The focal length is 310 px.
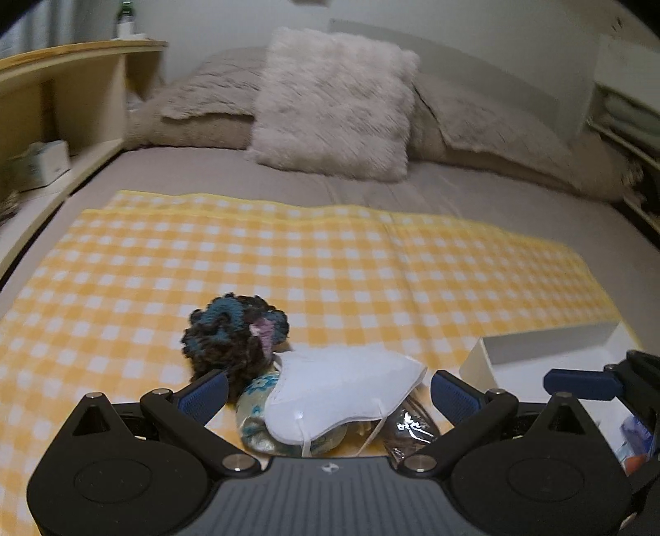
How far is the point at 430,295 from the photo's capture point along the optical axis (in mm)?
383

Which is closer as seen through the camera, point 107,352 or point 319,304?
point 107,352

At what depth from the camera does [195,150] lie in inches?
25.15

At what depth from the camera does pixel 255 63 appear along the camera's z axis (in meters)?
0.605

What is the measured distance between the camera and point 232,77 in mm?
584

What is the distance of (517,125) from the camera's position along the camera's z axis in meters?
0.788

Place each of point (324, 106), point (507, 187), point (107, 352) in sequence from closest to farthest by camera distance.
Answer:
point (107, 352)
point (324, 106)
point (507, 187)

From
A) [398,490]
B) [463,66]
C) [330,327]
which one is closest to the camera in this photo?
[398,490]

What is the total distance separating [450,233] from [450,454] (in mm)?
494

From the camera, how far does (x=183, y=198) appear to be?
452mm

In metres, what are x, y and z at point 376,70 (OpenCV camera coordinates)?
(0.104, -0.504, 0.527)

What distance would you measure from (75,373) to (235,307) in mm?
172

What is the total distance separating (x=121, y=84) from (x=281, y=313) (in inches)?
30.66

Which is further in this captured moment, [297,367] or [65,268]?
[65,268]

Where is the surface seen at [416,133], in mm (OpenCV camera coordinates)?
(239, -460, 733)

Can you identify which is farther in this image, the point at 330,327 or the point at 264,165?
the point at 264,165

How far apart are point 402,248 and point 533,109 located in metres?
1.299

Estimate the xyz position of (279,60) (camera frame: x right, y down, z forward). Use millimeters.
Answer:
(-109, -533, 521)

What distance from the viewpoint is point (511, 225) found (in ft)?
1.912

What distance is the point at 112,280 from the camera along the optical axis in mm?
299

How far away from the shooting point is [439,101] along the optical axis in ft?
2.496

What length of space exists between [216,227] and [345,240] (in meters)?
0.187

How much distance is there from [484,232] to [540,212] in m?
0.363
